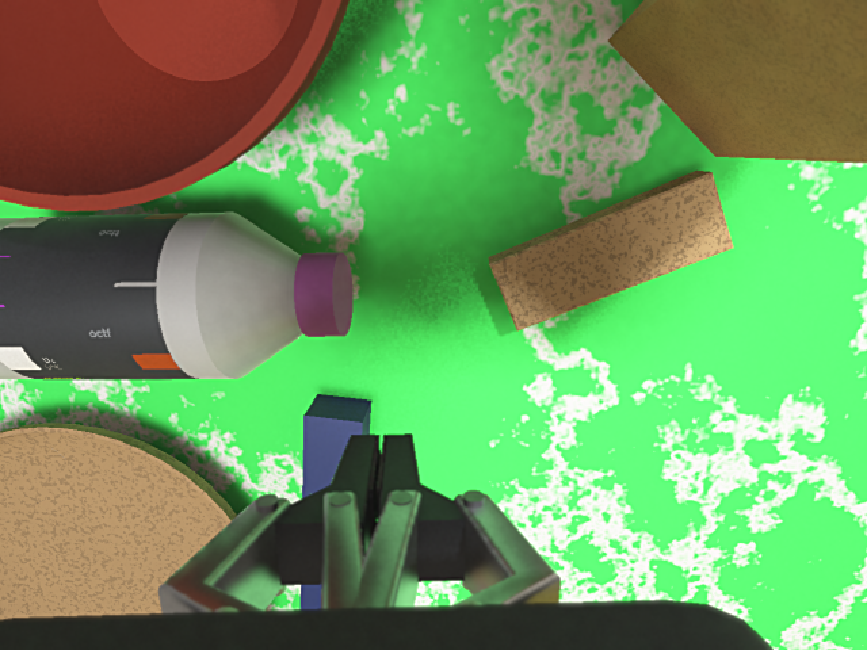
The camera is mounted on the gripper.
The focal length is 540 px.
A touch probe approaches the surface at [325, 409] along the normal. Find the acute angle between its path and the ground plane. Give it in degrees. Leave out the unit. 0
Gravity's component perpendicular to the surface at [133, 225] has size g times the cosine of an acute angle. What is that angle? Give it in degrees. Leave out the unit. 69
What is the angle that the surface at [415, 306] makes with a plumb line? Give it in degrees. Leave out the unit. 90
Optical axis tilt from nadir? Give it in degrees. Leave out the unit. 19
